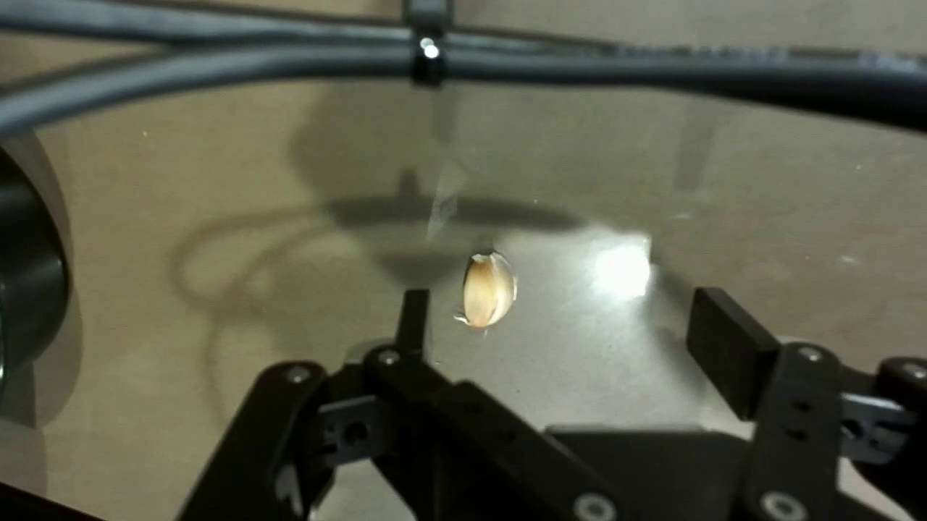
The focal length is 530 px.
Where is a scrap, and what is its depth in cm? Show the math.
Pixel: (489, 289)
Edges: (482, 328), (497, 252)
Span in pixels = √((497 - 482)² + (328 - 252)²) = 77 px
Physical span ≈ 3.2 cm
Distance = focal length × physical span / span in pixels = 530 × 3.2 / 77 = 22.0 cm
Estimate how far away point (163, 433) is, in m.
0.267
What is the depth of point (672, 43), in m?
0.180
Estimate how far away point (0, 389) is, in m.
0.223
